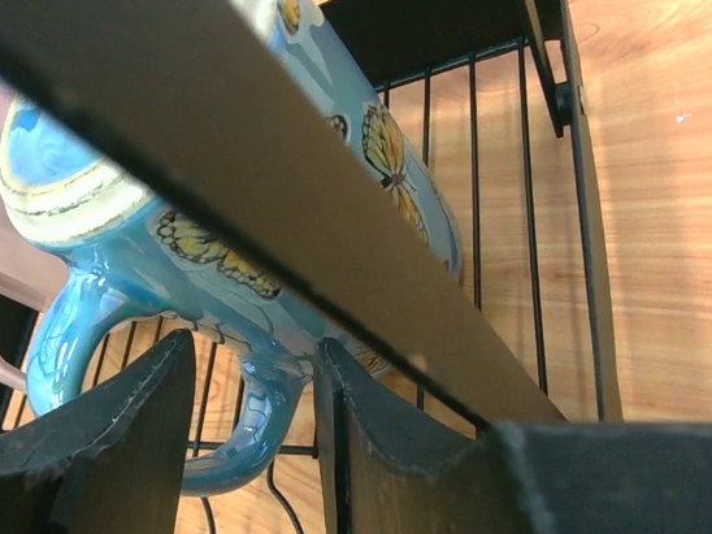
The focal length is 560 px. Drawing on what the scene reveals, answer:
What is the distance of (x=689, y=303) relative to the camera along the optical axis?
0.18 metres

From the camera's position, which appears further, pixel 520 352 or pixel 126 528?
pixel 520 352

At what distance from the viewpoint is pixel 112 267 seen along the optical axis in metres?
0.11

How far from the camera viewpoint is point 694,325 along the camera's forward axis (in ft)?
0.58

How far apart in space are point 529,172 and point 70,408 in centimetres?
18.3

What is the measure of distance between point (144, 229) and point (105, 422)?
0.04 metres

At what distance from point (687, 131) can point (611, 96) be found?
0.098 ft

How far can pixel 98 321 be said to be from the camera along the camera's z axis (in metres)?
0.12

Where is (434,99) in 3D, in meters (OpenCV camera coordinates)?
(0.034, -0.075, 0.258)

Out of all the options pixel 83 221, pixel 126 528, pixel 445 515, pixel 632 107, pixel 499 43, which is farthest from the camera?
pixel 499 43

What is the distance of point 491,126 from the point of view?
0.24 meters

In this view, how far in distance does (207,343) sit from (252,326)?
13.4cm

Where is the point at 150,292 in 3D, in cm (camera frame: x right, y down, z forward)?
(-4.6, 0.6, 11.9)

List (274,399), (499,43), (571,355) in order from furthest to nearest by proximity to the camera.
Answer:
(499,43) → (571,355) → (274,399)

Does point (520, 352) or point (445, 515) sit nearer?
point (445, 515)

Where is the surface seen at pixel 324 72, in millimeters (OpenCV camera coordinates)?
(-7, -42, 122)

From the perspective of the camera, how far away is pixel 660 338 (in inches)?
7.01

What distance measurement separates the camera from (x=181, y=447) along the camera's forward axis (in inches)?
4.79

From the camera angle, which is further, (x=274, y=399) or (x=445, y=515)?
(x=274, y=399)

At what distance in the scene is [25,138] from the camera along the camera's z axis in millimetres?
112

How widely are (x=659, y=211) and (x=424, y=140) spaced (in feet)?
0.31

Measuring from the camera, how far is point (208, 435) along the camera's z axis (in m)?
0.24

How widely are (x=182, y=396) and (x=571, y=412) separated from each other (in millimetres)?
120
